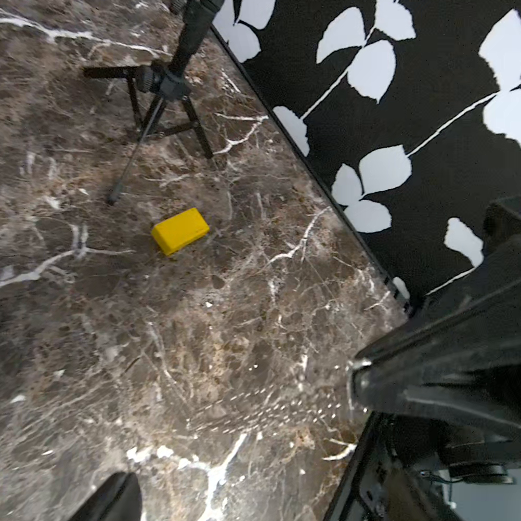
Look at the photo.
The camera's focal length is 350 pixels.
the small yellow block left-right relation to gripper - left
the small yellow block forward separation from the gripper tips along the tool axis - 29.4 centimeters
